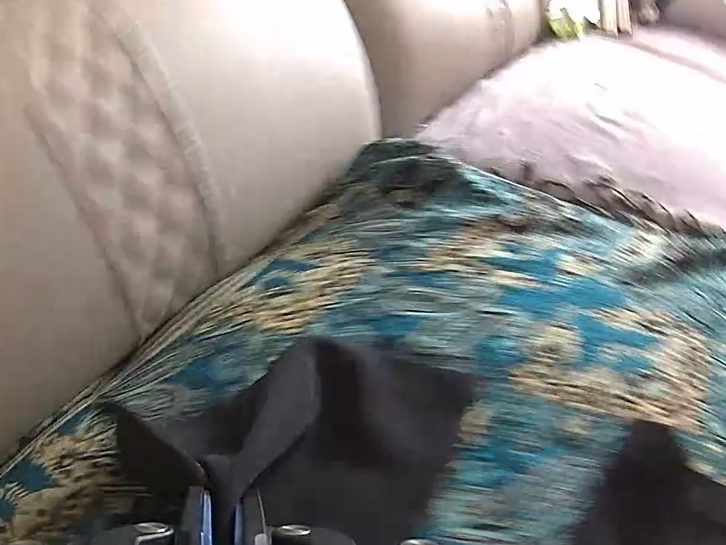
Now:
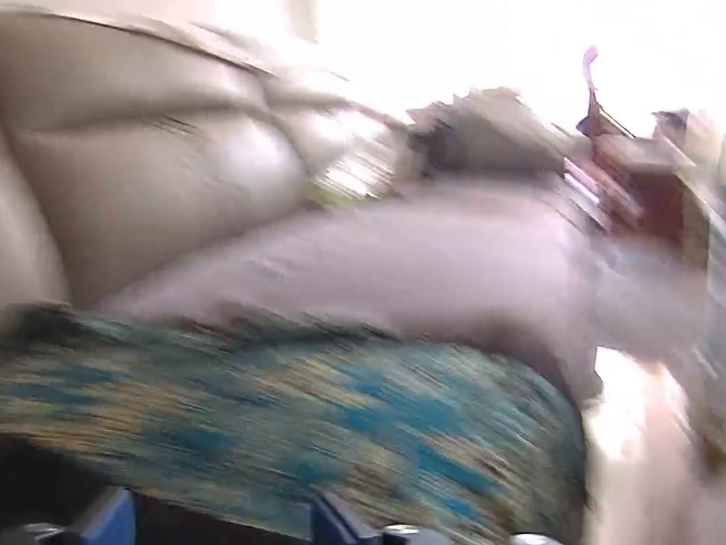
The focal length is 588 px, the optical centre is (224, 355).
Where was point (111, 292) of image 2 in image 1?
[424, 117]
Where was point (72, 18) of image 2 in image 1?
out of view
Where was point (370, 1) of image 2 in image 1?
out of view
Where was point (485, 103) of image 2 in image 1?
out of view
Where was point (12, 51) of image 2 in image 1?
out of view
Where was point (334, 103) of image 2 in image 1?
out of view
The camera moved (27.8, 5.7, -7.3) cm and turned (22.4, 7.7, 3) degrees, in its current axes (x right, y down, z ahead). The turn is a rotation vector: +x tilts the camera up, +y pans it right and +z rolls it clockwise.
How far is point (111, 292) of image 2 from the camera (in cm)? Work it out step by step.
Same point in image 1: (424, 117)
Lens distortion: too large to triangulate
Depth: about 75.2 cm
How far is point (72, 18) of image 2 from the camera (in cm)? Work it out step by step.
Same point in image 1: out of view, so can't triangulate
Depth: about 80.1 cm
